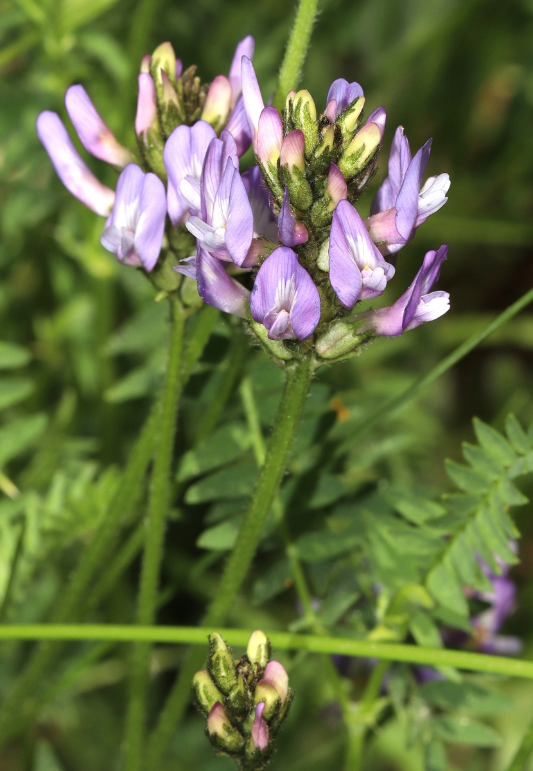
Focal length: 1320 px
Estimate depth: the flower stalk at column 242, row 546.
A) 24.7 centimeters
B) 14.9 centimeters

B

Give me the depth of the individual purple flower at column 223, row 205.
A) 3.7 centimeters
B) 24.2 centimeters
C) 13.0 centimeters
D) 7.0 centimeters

C

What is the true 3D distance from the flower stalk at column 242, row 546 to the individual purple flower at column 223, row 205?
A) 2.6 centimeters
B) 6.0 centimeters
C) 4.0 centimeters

C

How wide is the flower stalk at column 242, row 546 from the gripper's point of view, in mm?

2 millimeters

